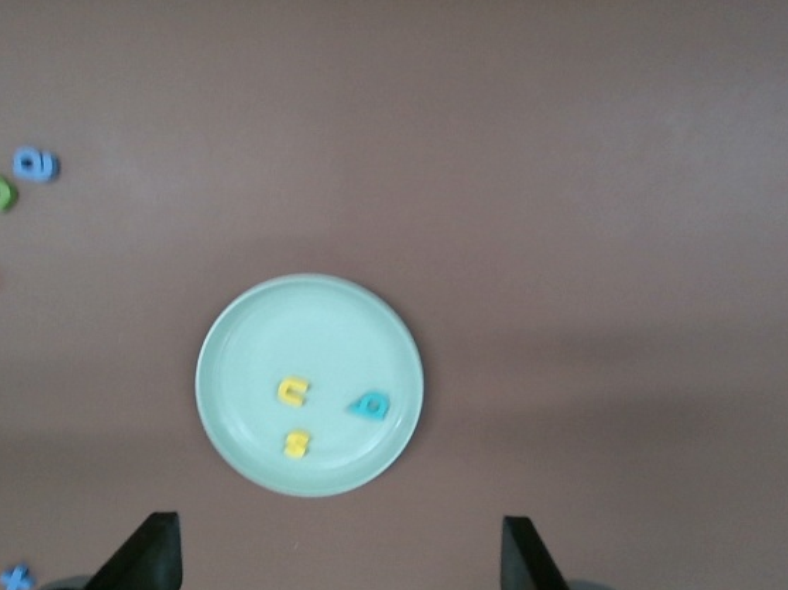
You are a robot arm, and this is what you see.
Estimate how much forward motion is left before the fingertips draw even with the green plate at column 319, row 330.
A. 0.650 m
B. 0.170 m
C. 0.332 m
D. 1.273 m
C.
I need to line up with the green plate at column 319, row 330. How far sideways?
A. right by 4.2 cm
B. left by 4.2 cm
B.
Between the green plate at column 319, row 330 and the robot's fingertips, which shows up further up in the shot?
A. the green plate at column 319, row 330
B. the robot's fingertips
A.
